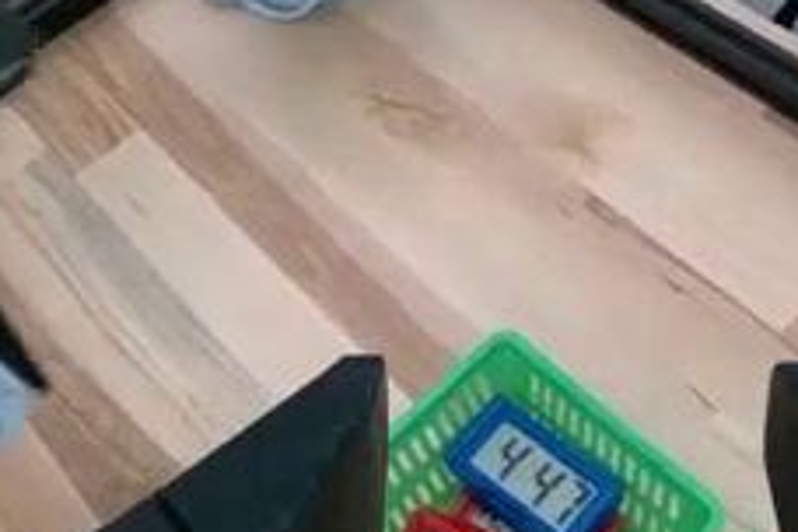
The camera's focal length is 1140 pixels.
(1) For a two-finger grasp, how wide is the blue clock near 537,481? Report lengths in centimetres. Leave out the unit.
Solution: 3.7
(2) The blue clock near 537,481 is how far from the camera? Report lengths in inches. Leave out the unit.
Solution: 17.0
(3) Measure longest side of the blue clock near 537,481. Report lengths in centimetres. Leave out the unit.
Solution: 6.4
